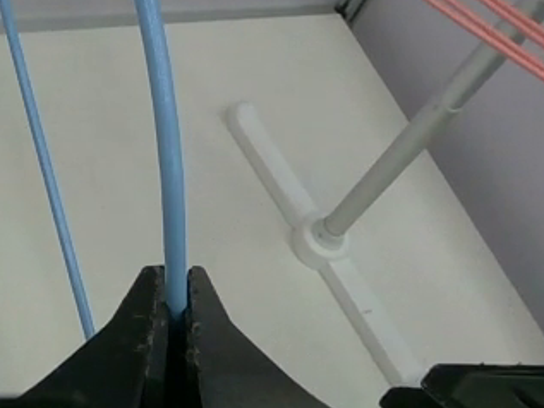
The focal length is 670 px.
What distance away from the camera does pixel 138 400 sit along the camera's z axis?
0.250 feet

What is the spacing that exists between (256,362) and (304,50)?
0.864 metres

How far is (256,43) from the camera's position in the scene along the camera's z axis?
0.892 metres

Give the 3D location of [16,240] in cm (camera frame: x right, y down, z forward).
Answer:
(-24.0, 3.5, 60.4)

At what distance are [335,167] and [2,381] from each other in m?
0.461

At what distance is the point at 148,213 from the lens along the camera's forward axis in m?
0.682

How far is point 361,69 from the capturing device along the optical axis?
95.2 cm

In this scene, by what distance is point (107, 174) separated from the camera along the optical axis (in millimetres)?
687

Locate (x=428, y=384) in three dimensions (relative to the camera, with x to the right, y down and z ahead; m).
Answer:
(0.063, 0.075, 0.289)

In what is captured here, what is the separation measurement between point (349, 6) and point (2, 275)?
2.223 feet

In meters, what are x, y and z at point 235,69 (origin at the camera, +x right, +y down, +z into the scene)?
(-0.047, -0.170, 0.850)

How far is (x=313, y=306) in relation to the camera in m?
0.706

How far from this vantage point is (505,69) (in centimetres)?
85.3

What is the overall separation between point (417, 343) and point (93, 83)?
1.494 ft

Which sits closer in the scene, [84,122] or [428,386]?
[428,386]

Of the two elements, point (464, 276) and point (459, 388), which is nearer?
point (459, 388)

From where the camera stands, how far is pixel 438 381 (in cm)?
28.9

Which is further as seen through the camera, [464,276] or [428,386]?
[464,276]

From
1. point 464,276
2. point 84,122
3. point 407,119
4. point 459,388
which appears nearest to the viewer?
point 459,388

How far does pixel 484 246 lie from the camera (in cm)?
85.6

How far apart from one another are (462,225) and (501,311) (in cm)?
11.3

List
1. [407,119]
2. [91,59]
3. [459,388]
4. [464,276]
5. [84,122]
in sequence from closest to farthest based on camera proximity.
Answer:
[459,388]
[84,122]
[91,59]
[464,276]
[407,119]

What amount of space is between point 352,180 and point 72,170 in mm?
337
